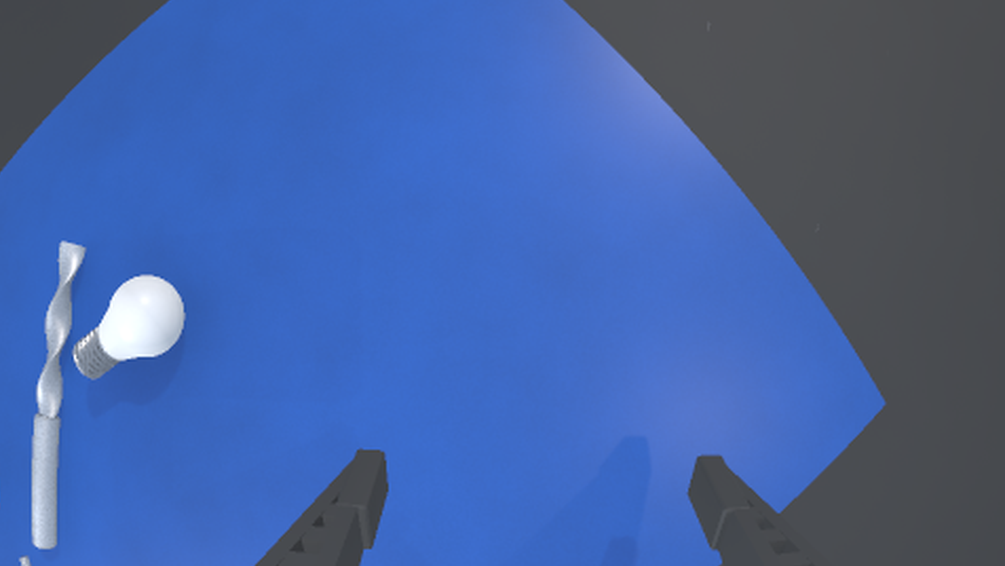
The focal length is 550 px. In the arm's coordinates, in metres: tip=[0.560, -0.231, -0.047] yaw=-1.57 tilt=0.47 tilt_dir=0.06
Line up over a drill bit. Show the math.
Drill bit: pixel (51, 404)
Where the gripper would land: (537, 459)
Gap right in the image ~ -0.145 m
Gap up in the image ~ 0.004 m
Image right, in the arm's axes = (cos(yaw), sin(yaw)) = (cos(-1.57), sin(-1.57)) = (0.001, -1.000)
Image up, in the arm's axes = (-sin(yaw), cos(yaw)) = (1.000, 0.001)
Move = gap right * image right + gap up * image up = -0.145 * (0.001, -1.000) + 0.004 * (1.000, 0.001) = (0.004, 0.145) m
Target = tip + move = (0.560, -0.231) + (0.004, 0.145) = (0.564, -0.086) m
Length of the move = sqrt(0.004**2 + 0.145**2) = 0.145 m
Already lined up (within 0.02 m)? 0.145 >= 0.02, so no
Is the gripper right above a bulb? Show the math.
Bulb: pixel (131, 326)
Where the gripper would land: (537, 459)
Gap right in the image ~ -0.099 m
Gap up in the image ~ 0.028 m
Image right, in the arm's axes = (cos(yaw), sin(yaw)) = (cos(-1.57), sin(-1.57)) = (0.001, -1.000)
Image up, in the arm's axes = (-sin(yaw), cos(yaw)) = (1.000, 0.001)
Move = gap right * image right + gap up * image up = -0.099 * (0.001, -1.000) + 0.028 * (1.000, 0.001) = (0.028, 0.099) m
Target = tip + move = (0.560, -0.231) + (0.028, 0.099) = (0.588, -0.132) m
Length of the move = sqrt(0.028**2 + 0.099**2) = 0.103 m
Lined up (within 0.02 m)? 0.103 >= 0.02, so no
